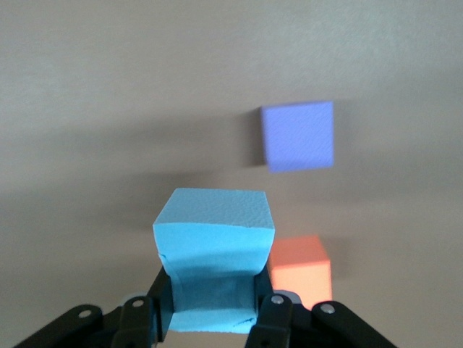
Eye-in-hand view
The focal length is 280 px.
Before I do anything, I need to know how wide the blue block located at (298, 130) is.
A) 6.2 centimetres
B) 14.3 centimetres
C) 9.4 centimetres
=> A
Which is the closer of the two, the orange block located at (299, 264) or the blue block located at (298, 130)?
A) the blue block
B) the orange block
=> A
